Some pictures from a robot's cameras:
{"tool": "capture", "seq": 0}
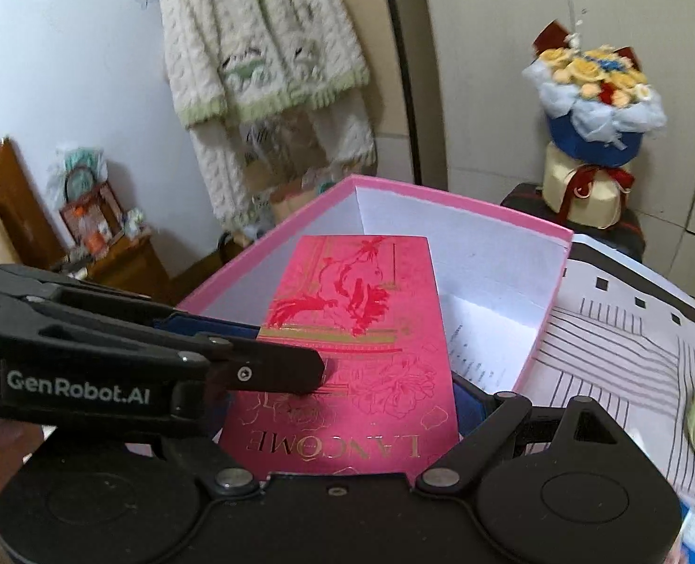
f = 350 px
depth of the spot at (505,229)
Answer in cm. 24.7
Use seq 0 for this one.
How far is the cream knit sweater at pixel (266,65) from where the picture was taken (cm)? 75.8
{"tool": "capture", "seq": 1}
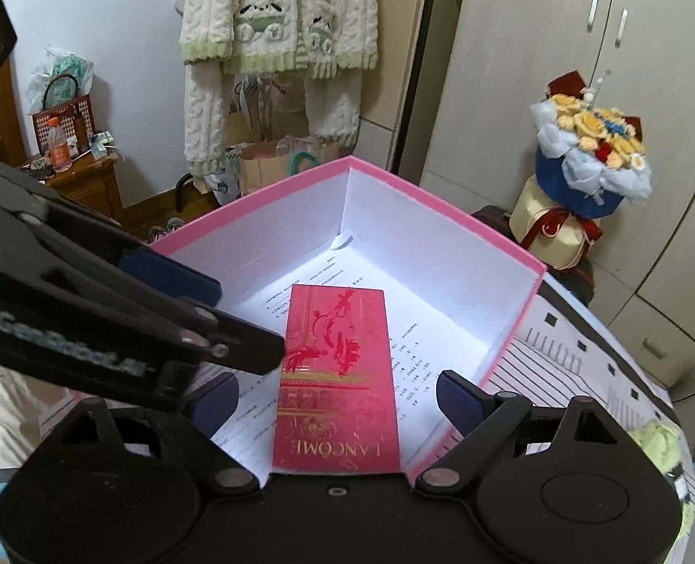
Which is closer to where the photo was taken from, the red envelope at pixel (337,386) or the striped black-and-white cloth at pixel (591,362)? red envelope
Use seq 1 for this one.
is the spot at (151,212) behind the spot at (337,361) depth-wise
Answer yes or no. yes
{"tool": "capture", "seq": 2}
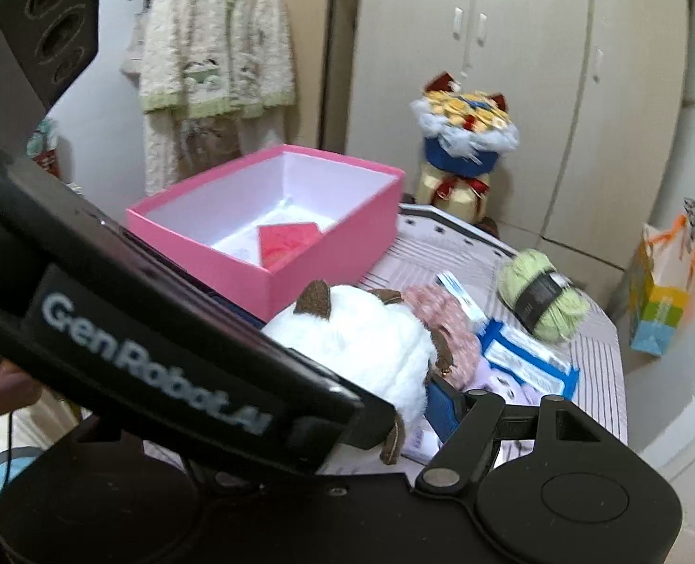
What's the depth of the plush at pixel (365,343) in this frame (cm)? 11.9
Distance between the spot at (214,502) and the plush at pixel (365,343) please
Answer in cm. 7.8
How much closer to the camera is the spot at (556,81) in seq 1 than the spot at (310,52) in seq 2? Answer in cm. 58.7
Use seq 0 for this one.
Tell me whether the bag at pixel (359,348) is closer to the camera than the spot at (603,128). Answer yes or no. yes
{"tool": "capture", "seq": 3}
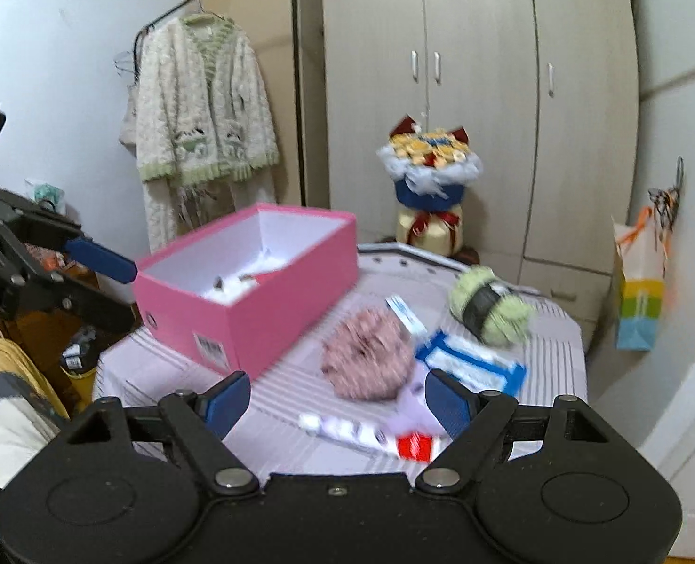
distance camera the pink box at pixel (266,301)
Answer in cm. 37.3
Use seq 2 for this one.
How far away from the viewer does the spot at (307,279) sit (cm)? 30.0
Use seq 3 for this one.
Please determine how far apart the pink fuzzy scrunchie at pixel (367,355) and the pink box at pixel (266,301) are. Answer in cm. 12.3
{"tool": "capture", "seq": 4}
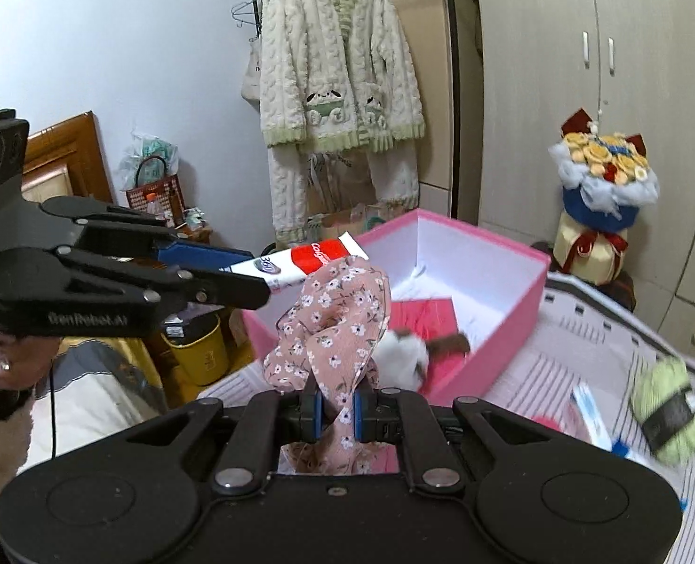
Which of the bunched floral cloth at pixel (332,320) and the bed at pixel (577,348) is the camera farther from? bed
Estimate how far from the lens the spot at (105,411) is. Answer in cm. 61.8
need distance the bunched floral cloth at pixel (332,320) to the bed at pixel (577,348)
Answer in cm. 40.5
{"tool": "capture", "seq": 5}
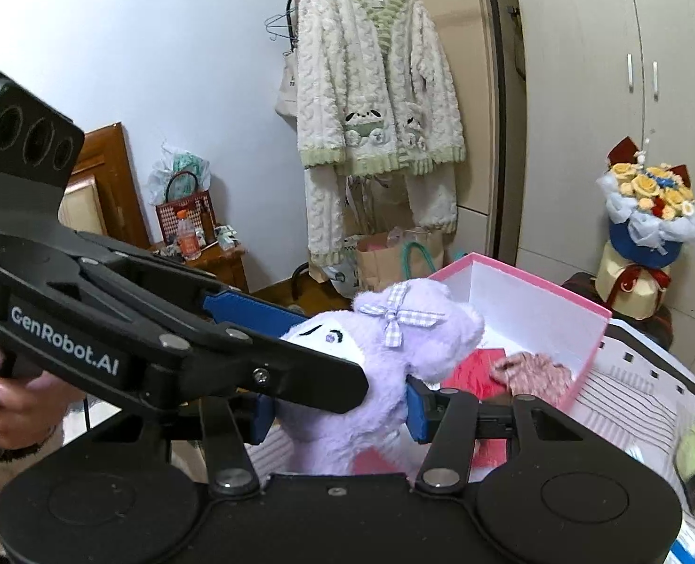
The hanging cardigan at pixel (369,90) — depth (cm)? 90.7
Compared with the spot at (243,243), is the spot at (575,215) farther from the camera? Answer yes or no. no
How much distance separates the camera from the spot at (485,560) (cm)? 3.4
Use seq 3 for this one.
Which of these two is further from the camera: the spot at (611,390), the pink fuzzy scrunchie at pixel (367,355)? spot at (611,390)
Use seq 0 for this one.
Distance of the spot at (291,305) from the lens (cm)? 17.0
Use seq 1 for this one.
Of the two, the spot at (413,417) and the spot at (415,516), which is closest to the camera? spot at (415,516)
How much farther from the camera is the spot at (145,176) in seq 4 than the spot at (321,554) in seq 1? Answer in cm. 114.1
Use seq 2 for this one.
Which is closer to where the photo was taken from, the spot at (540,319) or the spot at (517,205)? spot at (540,319)
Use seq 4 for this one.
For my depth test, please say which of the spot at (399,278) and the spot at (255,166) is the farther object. spot at (255,166)
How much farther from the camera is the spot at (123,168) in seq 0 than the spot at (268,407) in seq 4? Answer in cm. 105.4
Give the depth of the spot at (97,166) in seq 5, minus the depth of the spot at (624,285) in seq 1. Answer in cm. 31.8
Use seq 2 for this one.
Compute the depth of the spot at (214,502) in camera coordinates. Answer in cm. 4.9
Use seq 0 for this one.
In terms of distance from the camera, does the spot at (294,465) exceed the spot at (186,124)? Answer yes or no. no
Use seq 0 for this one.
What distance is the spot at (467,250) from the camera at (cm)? 28.7
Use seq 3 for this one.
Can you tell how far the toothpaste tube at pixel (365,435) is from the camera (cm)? 30.1
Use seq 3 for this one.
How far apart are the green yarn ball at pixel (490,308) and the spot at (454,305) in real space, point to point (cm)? 6.6
